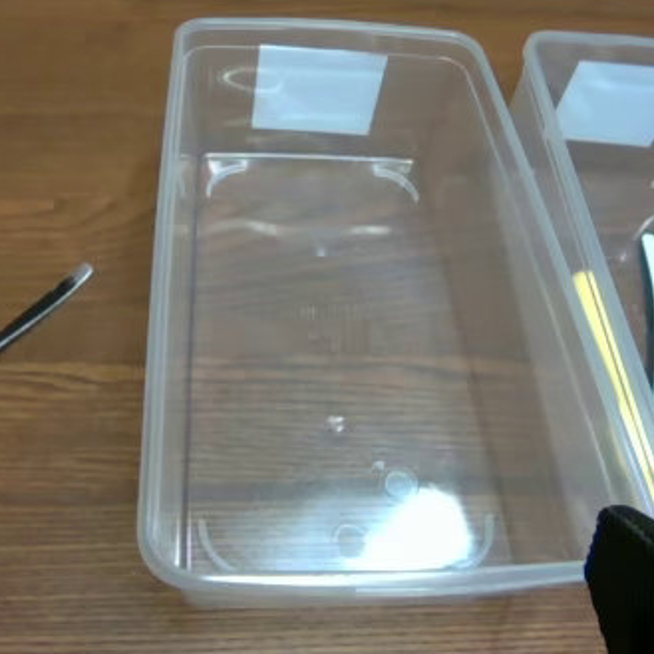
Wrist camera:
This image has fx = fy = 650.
To bring the tool in line with the metal handle at (52, 299), nudge it left.
Projected onto the approach axis, the distance from the fingertips to the metal handle at (52, 299) comes to 26.4 cm.
